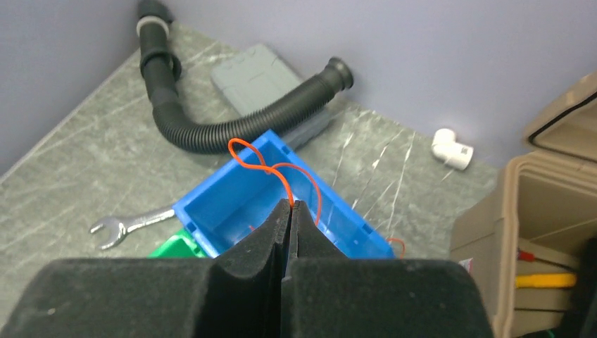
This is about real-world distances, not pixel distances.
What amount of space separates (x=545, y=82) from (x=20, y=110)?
76.2 cm

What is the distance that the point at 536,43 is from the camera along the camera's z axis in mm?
322

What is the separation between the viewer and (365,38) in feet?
1.401

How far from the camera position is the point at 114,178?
0.485m

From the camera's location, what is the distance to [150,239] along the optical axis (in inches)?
17.53

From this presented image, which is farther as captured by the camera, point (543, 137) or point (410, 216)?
point (410, 216)

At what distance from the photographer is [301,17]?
1.497 feet

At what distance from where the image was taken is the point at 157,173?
1.602ft

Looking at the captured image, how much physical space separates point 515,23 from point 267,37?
1.195ft

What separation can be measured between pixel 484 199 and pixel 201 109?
1.494ft

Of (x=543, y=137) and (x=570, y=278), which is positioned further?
(x=570, y=278)

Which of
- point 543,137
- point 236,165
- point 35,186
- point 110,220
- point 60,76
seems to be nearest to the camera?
point 543,137

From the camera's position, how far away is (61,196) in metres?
0.473

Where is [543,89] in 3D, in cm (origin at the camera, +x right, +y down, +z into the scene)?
(28.4, -9.3, 35.8)

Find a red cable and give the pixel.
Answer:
(285, 184)

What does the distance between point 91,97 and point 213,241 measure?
0.400 metres

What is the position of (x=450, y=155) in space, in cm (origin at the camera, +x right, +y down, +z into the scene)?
(22.6, -1.9, 47.0)

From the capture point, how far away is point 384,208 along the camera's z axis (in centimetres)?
46.4
